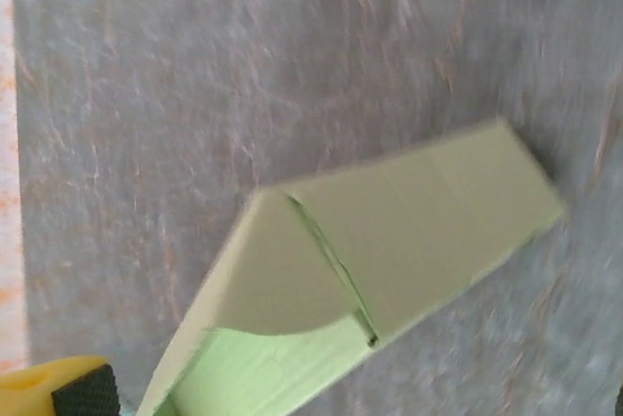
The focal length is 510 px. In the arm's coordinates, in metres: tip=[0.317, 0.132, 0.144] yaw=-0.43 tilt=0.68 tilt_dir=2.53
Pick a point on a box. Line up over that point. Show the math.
Box: pixel (425, 224)
Where the gripper would land: (560, 210)
Offset right in the image ≈ -0.017 m
Offset up in the image ≈ 0.011 m (as if seen from straight overhead; perspective puts the point's pixel below the landing spot)
Image right, in the arm's axes = (cos(yaw), sin(yaw)) = (cos(-0.43), sin(-0.43)) = (0.909, -0.417)
Image up, in the arm's axes = (-sin(yaw), cos(yaw)) = (0.417, 0.909)
Move = offset right × image right + offset up × image up = -0.017 × (0.909, -0.417) + 0.011 × (0.417, 0.909) = (-0.011, 0.017) m
Goal = tip + move = (0.317, 0.132) + (-0.011, 0.017) = (0.306, 0.149) m
Length of the move = √((-0.011)² + 0.017²) = 0.02025 m
Lined up before the move (within 0.02 m)? 0.02025 ≥ 0.02, so no
